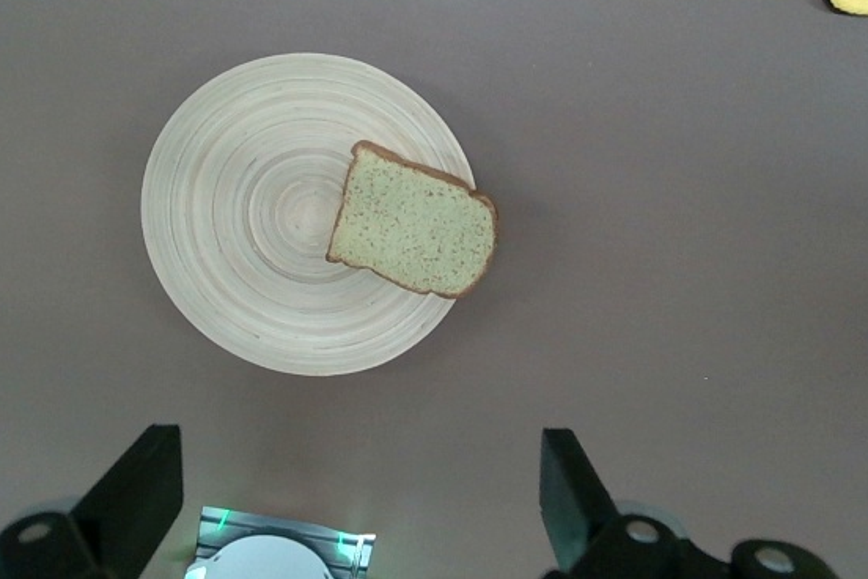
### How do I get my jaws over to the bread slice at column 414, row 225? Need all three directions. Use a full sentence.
The end effector reaches the bread slice at column 414, row 225 with its fingertips after moving 20 mm to the right, 16 mm up and 370 mm forward.

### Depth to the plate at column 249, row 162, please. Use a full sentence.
The distance between the lens and the plate at column 249, row 162 is 551 mm.

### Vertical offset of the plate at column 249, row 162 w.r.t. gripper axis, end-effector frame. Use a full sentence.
Aligning the fingers with the plate at column 249, row 162, as seen in the wrist camera, takes a vertical move of 70 mm up.

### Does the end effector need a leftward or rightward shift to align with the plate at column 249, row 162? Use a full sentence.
With the gripper as reference, the plate at column 249, row 162 sits to the left.

